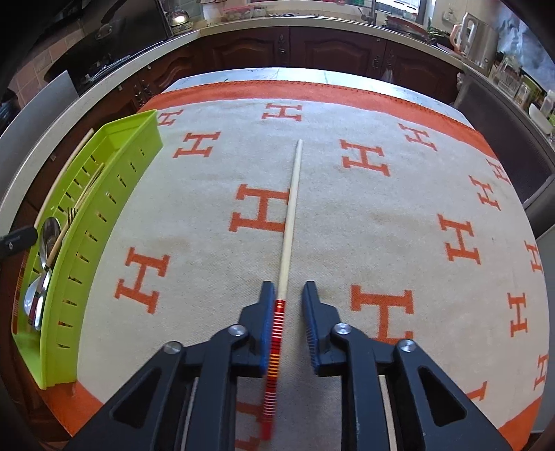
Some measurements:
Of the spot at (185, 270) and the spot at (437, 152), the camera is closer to the spot at (185, 270).
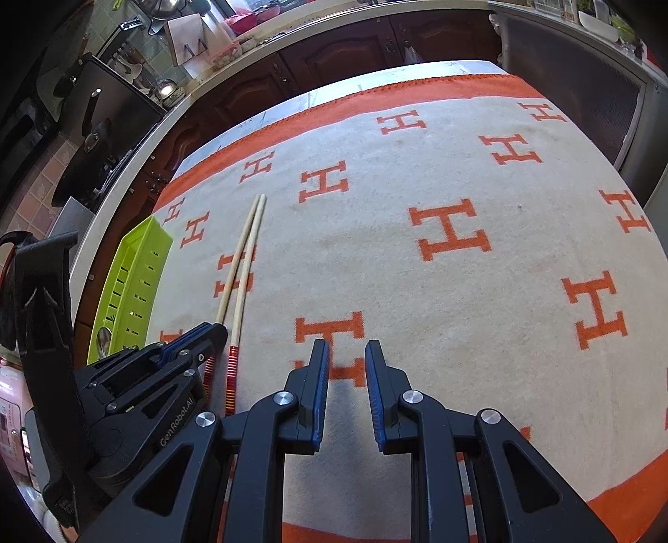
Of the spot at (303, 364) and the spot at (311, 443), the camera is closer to the spot at (311, 443).
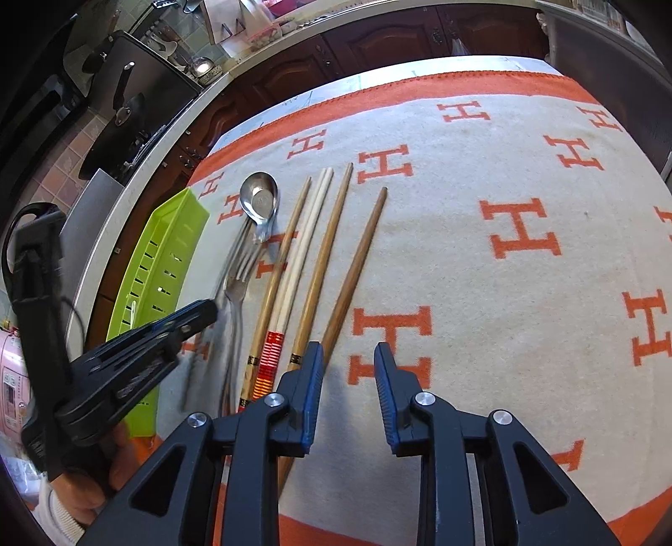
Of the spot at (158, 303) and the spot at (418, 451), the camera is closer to the spot at (418, 451).
